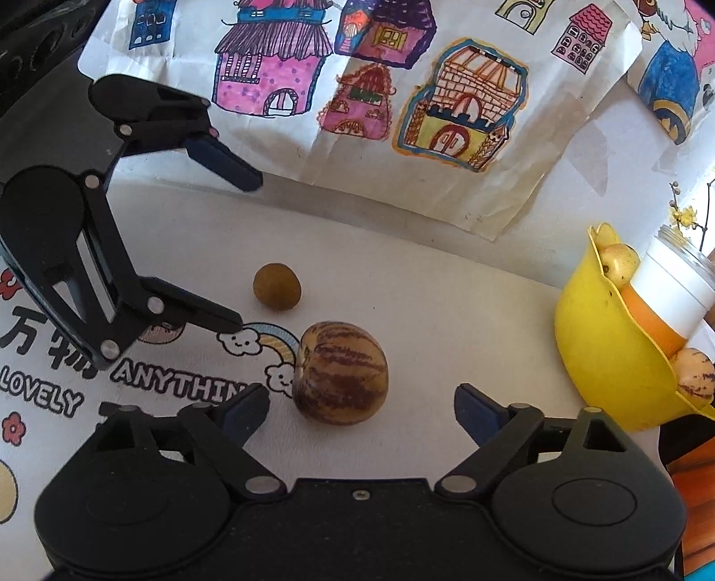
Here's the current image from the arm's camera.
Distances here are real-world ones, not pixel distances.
Operator: How distant is the spot at (258, 372) from the spot at (375, 214)?
Robot: 6.4 in
Operator: Measure the spot at (233, 142) to the spot at (317, 162), straight line.
Robot: 2.5 in
Operator: What's the length of the vector from the spot at (610, 238) to the spot at (390, 279)?
Robot: 9.1 in
Operator: For this image, determine the depth of the spot at (317, 162).
Robot: 8.7 in
Operator: Please report the distance between the lens and the spot at (610, 238).
Robot: 10.2 in
